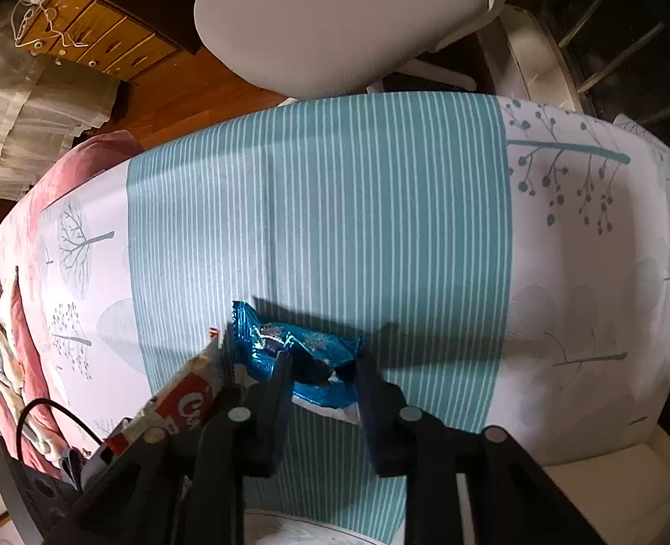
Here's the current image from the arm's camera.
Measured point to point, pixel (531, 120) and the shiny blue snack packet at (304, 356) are 16.2cm apart.
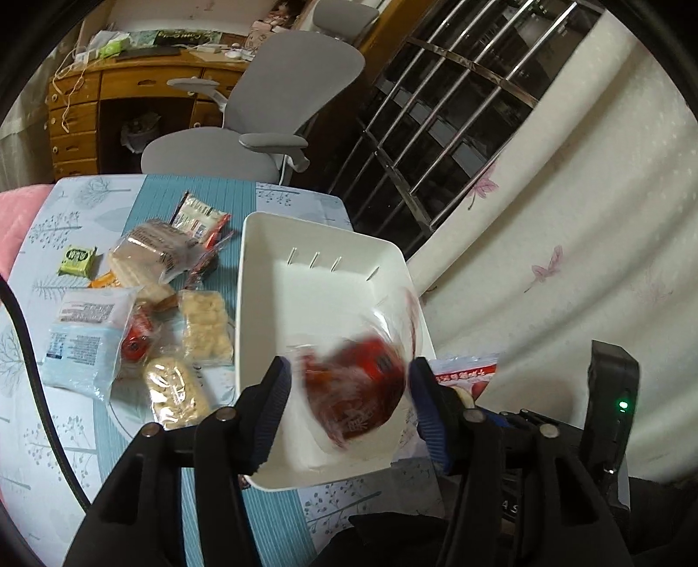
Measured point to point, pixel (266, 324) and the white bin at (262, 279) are 7.0cm apart.
